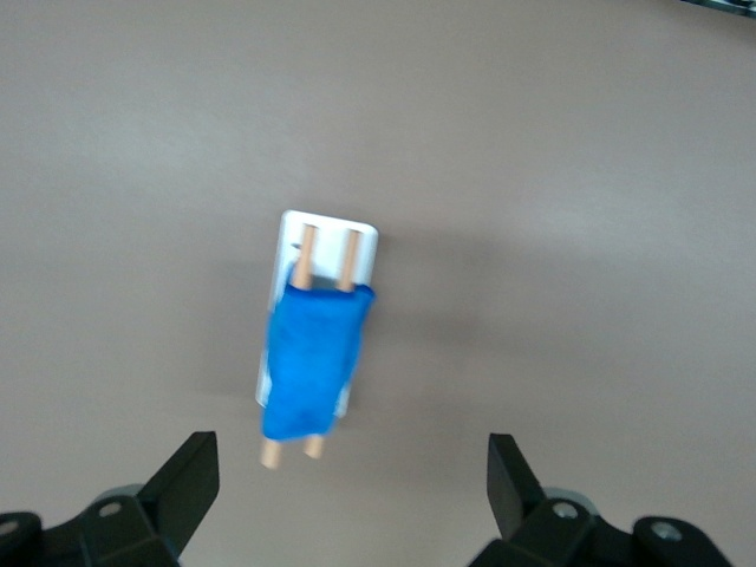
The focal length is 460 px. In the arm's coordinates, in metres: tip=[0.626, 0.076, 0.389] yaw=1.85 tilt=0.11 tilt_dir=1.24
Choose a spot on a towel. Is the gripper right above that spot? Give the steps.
Towel: at (314, 360)
Going straight down, the gripper lands at: (344, 310)
Offset right in the picture ≈ -0.030 m
Offset up in the picture ≈ -0.047 m
Picture right, in the arm's axes = (cos(yaw), sin(yaw)) = (cos(1.85), sin(1.85)) = (-0.276, 0.961)
Picture up, in the arm's axes = (-sin(yaw), cos(yaw)) = (-0.961, -0.276)
Move = offset right × picture right + offset up × picture up = -0.030 × (-0.276, 0.961) + (-0.047) × (-0.961, -0.276) = (0.053, -0.016) m
Goal = tip + move = (0.626, 0.076) + (0.053, -0.016) = (0.679, 0.060) m
Distance to move = √(0.053² + (-0.016)²) = 0.055 m
Lined up (within 0.02 m)? 0.055 ≥ 0.02, so no
